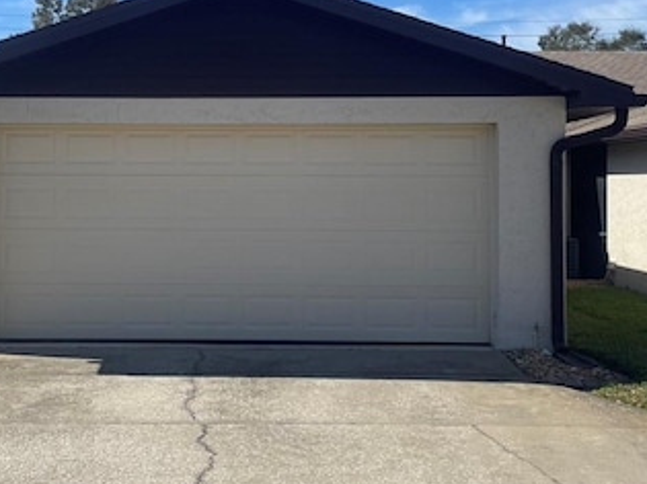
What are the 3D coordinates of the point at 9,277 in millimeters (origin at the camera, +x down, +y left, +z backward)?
(370, 3180, -8591)

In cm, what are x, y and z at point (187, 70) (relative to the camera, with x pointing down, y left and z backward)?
(-170, 134, -846)

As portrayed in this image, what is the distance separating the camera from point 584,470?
5451mm

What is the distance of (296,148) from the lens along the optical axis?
881cm

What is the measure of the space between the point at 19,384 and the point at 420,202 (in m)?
4.21

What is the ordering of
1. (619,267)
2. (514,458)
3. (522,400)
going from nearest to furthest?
1. (514,458)
2. (522,400)
3. (619,267)

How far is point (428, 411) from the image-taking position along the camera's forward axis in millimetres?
6683

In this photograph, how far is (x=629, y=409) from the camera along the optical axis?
6917mm

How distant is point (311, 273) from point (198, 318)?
1226 mm

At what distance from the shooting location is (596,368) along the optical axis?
26.9ft

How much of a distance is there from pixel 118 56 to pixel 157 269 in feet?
7.13

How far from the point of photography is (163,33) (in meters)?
8.42

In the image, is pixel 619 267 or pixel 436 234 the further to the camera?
pixel 619 267

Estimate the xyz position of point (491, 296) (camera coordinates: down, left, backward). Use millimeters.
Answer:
(520, -1624, -8862)

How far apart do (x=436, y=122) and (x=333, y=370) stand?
8.69 ft

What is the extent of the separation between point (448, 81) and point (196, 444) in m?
4.57

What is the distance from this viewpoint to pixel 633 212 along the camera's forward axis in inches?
566

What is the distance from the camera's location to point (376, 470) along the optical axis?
533 cm

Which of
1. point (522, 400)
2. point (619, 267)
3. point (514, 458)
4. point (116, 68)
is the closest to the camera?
point (514, 458)

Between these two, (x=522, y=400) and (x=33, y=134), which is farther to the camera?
(x=33, y=134)

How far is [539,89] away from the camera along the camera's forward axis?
8595mm

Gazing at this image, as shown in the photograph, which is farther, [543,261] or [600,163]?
[600,163]

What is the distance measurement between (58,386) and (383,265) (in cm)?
343
